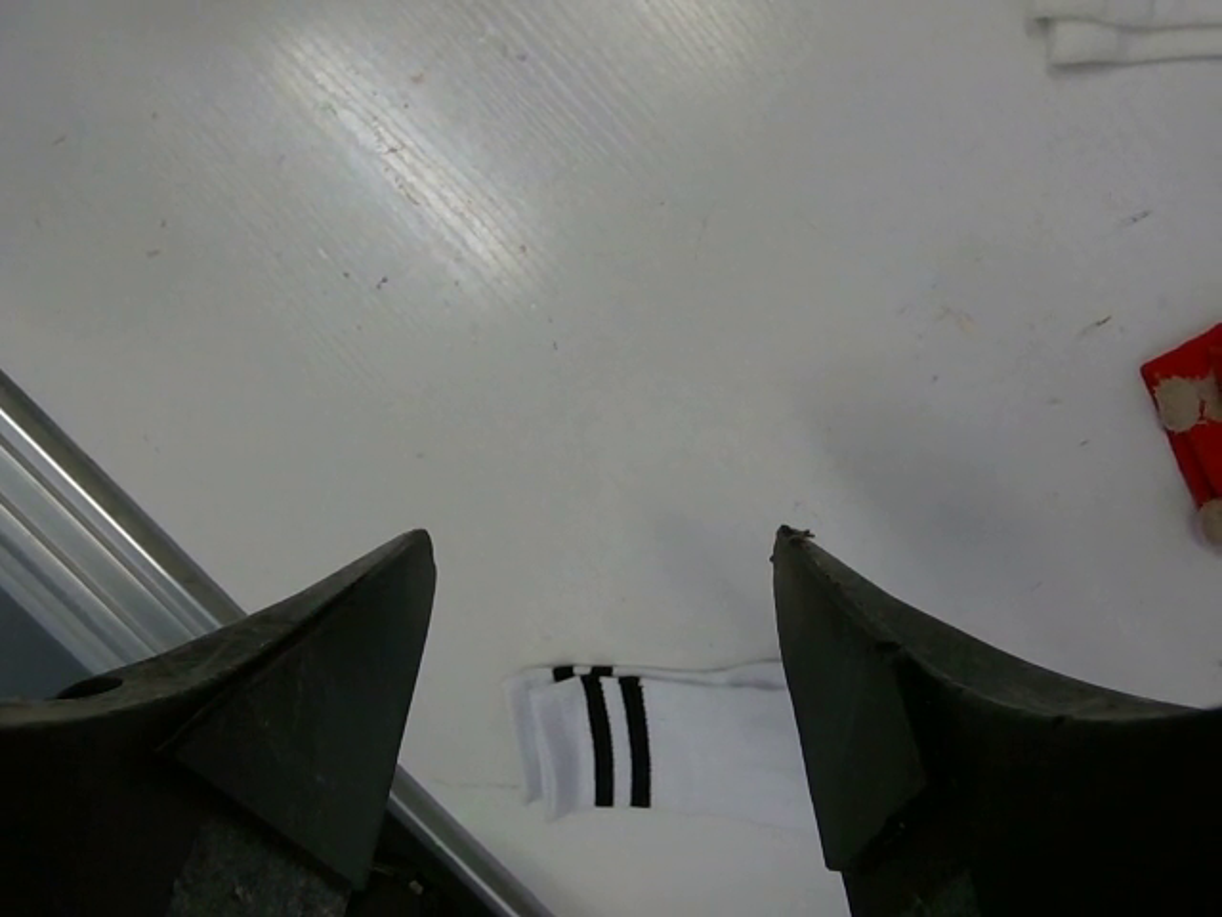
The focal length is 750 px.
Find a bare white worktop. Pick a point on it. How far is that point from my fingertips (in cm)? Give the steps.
Where the fingertips would meet: at (599, 548), depth: about 14.9 cm
Bare white worktop: at (575, 251), depth: about 28.9 cm
Forward = object depth - fingertip depth = 28.9 - 14.9 = 14.0 cm
Right of the fingertips: about -1.4 cm
Down from the fingertips: about -9.7 cm
Total distance = sqrt(forward^2 + right^2 + down^2) = sqrt(14.0^2 + (-1.4)^2 + (-9.7)^2) = 17.1 cm
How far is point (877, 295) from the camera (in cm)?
27.2
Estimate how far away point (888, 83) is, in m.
0.251
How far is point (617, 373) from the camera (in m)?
0.300
